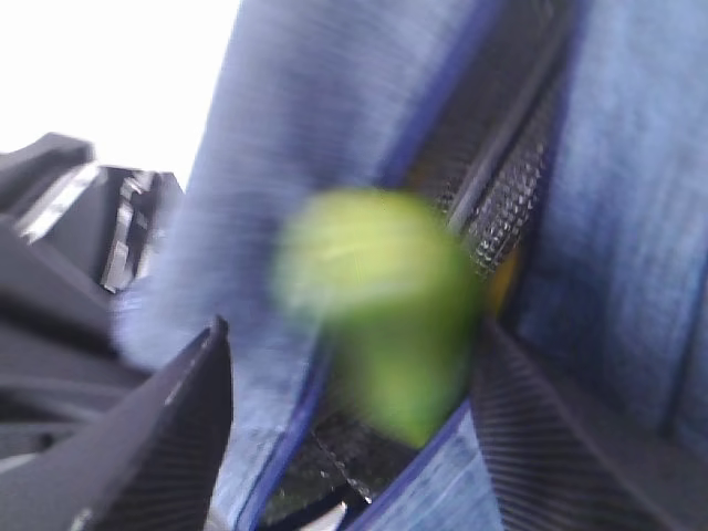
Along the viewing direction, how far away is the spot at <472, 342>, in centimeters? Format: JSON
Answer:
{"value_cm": 11.7}
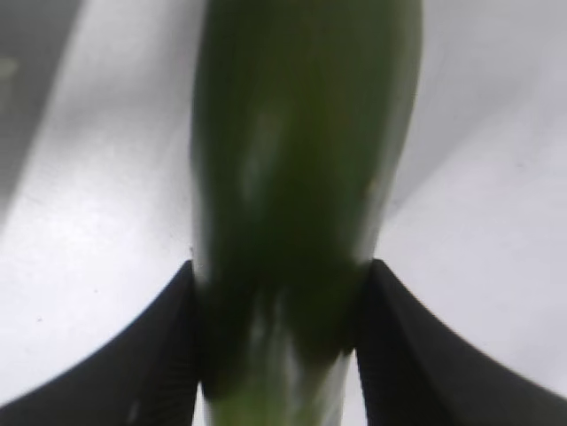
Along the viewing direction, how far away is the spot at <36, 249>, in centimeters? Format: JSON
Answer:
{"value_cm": 12.7}
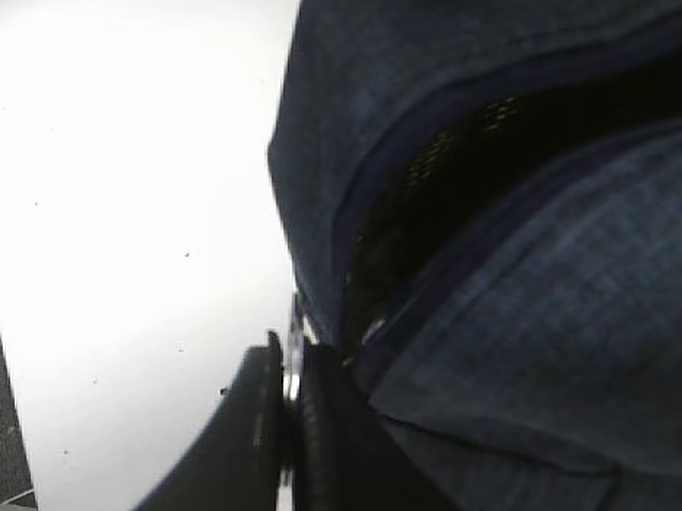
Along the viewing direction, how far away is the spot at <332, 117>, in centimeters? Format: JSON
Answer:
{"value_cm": 12.7}
